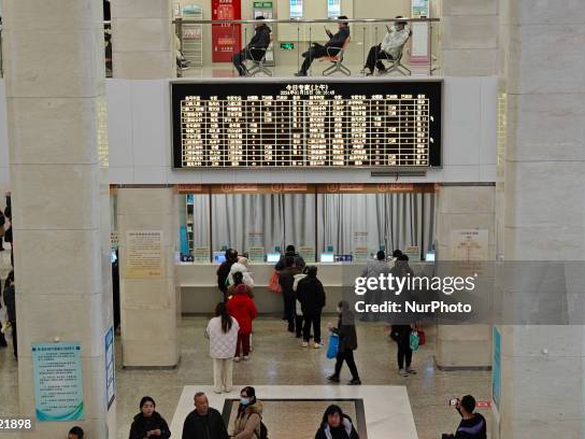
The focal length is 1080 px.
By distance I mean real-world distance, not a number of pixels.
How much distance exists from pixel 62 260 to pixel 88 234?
32cm

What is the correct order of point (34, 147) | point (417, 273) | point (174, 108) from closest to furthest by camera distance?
point (34, 147)
point (174, 108)
point (417, 273)

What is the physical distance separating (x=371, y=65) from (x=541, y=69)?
450 centimetres

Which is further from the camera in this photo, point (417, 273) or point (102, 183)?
point (417, 273)

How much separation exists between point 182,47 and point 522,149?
6251 mm

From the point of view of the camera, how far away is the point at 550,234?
9.21 meters

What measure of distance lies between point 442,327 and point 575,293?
4.69 meters

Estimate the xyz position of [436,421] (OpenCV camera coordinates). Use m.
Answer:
(1.60, 2.24, 11.98)

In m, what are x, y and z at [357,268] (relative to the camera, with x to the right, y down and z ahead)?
(1.04, 0.78, 17.24)

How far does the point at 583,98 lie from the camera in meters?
9.00

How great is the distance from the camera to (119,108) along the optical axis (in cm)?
1303

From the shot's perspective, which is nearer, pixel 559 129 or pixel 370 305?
pixel 559 129

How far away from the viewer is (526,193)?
914 centimetres

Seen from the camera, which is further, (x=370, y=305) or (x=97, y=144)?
(x=370, y=305)

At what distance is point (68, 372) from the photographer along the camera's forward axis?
9.33 m

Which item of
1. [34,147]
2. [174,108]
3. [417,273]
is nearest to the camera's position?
[34,147]

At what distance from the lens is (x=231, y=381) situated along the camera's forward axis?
42.8 feet

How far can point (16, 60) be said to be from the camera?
346 inches

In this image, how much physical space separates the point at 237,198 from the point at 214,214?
464 mm

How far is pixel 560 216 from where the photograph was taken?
362 inches

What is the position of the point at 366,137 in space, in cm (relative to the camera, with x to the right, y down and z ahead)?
(88, -99, 1291)

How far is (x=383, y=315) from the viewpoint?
53.4 feet

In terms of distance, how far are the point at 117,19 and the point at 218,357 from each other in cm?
425
